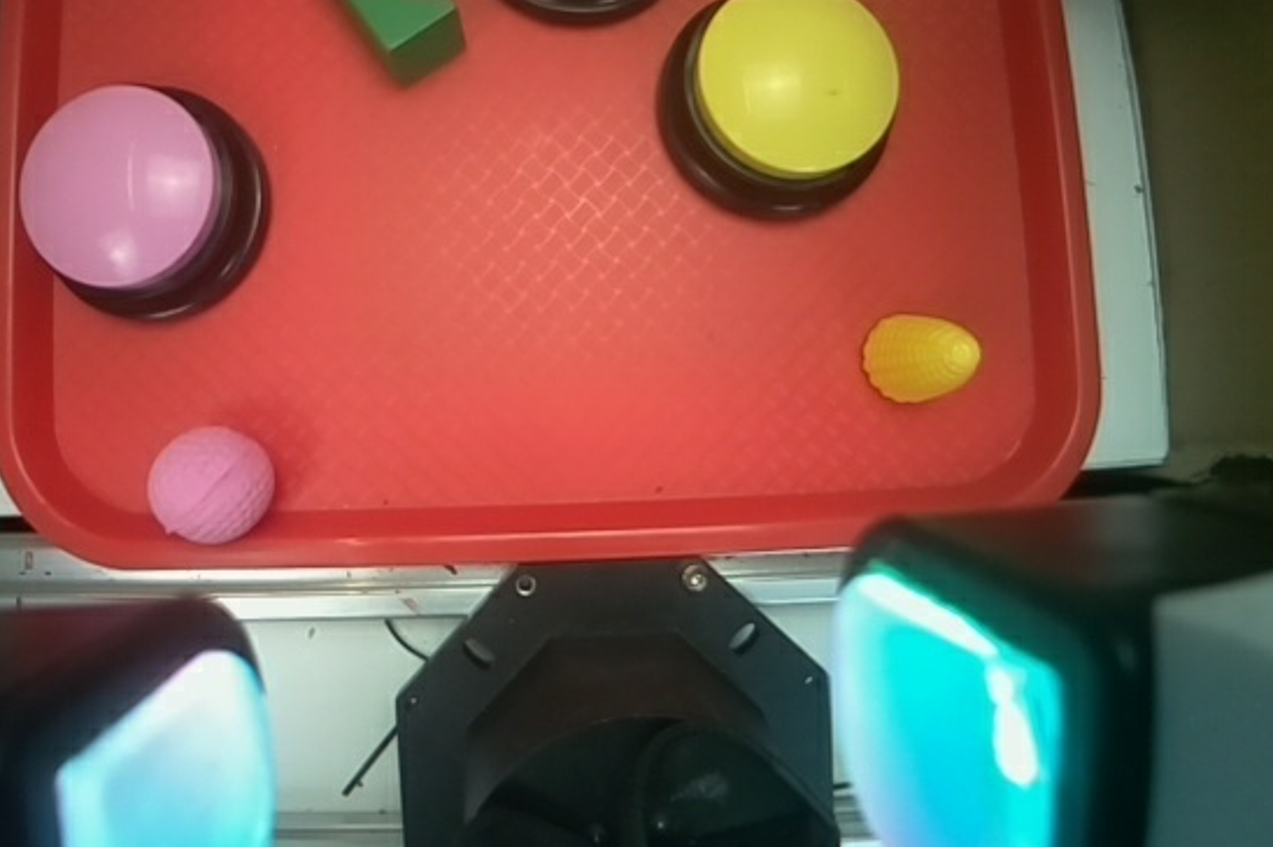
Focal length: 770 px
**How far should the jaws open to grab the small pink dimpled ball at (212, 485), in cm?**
roughly 4.3 centimetres

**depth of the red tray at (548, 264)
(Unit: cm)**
roughly 31.5 centimetres

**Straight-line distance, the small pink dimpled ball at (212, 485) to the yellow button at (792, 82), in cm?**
roughly 25.5 centimetres

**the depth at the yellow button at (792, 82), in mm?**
roughly 282 millimetres

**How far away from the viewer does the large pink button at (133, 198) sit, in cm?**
roughly 26.6 centimetres

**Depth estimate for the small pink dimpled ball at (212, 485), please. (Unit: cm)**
roughly 26.4 centimetres

